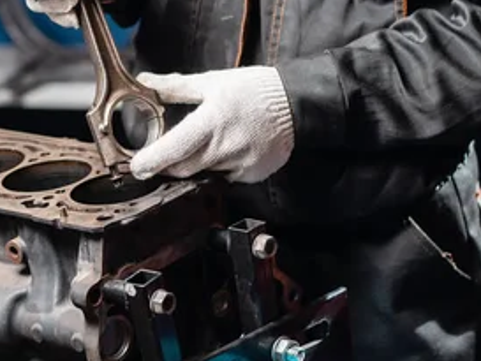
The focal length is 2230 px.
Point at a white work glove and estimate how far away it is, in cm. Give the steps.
Location: (222, 125)
Endpoints: (131, 161), (291, 111)
Size in pixels = sqrt((291 - 131)^2 + (161 - 111)^2) = 168 px
Real size: about 13.5 cm
Depth = focal length * real size / size in pixels = 2230 * 13.5 / 168 = 179.2 cm
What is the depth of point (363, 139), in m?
1.854
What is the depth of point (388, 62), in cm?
184.0
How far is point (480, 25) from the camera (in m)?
1.827
